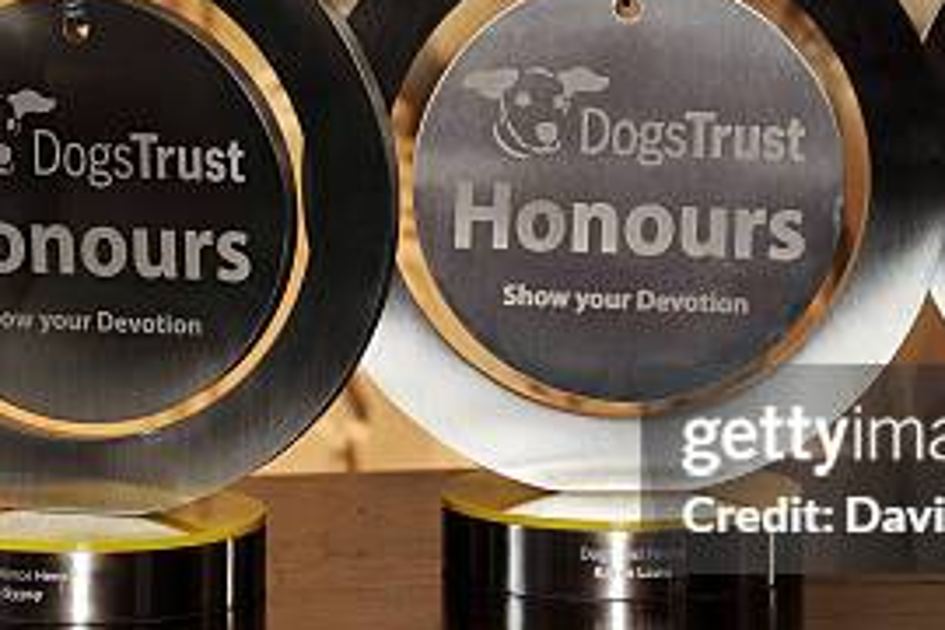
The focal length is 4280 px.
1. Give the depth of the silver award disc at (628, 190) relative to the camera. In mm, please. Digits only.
1015
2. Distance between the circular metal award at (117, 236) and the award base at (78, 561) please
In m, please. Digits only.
0.076
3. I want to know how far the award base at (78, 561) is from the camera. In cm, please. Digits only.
99.4
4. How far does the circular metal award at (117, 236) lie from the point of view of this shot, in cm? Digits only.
100.3
